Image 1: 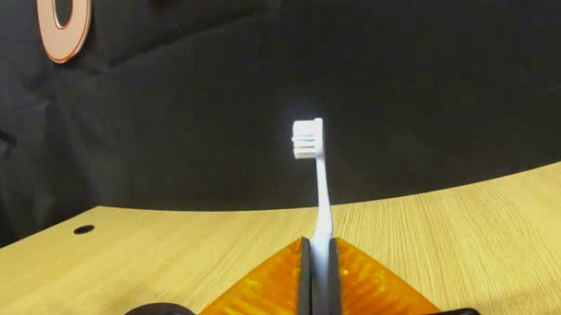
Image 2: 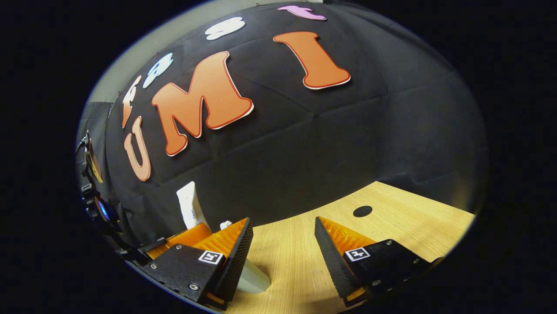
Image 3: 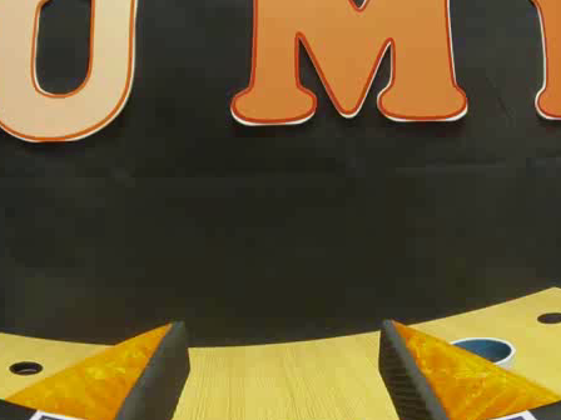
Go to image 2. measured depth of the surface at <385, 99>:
32.7 centimetres
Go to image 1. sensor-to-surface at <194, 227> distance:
46.0 centimetres
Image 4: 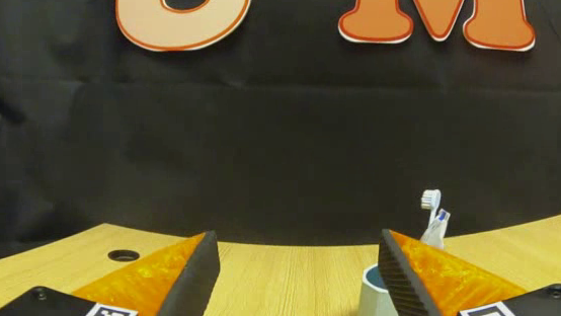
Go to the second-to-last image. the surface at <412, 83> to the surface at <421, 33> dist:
9.0 centimetres
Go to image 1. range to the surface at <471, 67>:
27.3 centimetres
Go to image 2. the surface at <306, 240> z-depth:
28.7 centimetres
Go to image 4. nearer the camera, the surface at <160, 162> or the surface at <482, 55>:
the surface at <482, 55>
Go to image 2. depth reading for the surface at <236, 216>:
45.0 centimetres
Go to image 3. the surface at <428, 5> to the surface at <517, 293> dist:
57.6 centimetres
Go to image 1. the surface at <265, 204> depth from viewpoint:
46.3 centimetres
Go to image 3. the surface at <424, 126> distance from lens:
54.4 centimetres
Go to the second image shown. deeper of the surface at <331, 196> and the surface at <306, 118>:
the surface at <331, 196>
